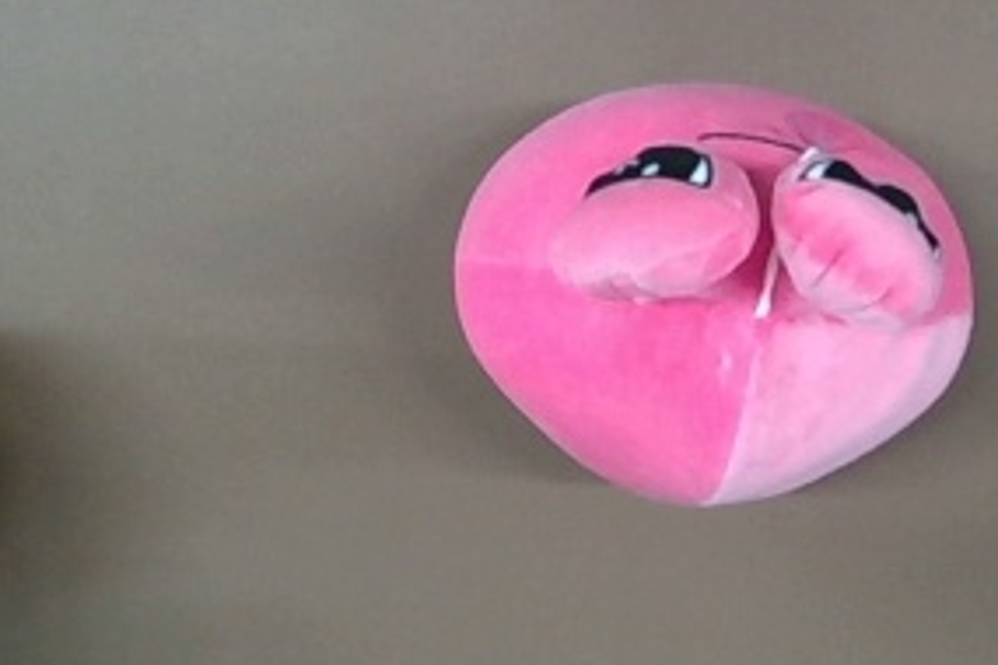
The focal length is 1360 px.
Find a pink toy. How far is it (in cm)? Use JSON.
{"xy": [709, 281], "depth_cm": 37.3}
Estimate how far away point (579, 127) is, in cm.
46.7
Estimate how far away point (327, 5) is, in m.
0.548
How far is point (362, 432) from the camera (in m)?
0.570
